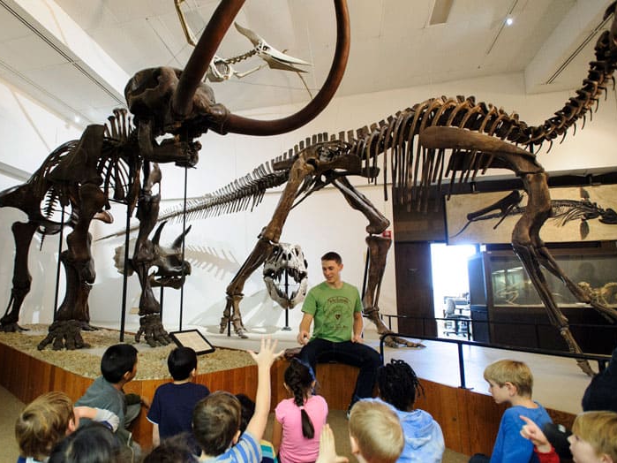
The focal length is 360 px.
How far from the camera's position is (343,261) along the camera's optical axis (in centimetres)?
724

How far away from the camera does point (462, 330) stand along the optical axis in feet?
27.1

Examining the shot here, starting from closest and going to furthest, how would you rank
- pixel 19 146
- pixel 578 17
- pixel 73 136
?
pixel 578 17, pixel 19 146, pixel 73 136

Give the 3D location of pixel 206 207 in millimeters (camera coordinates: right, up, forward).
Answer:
(-2034, 485, 7129)

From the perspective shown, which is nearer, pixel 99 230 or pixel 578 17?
pixel 578 17

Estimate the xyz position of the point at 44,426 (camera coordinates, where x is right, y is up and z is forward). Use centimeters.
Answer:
(-95, -70, 128)

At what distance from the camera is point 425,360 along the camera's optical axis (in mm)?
3739

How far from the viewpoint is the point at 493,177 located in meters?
7.14

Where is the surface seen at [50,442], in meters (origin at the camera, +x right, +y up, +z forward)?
(-0.94, -0.77, 1.30)

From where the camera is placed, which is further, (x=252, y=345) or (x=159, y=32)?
(x=159, y=32)

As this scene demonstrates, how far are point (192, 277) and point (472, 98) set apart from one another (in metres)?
6.58

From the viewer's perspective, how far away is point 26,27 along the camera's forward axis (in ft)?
16.2

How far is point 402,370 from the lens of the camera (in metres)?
1.72

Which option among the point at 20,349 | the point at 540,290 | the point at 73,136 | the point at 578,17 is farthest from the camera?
the point at 73,136

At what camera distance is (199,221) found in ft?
26.9

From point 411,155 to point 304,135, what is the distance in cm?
437

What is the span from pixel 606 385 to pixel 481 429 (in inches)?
50.7

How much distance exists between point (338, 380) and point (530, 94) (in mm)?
6505

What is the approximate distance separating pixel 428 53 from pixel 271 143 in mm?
3554

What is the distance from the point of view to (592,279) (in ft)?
21.2

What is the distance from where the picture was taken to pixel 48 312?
7312 millimetres

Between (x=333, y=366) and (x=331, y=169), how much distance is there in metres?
2.23

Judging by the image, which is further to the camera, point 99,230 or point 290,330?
point 99,230
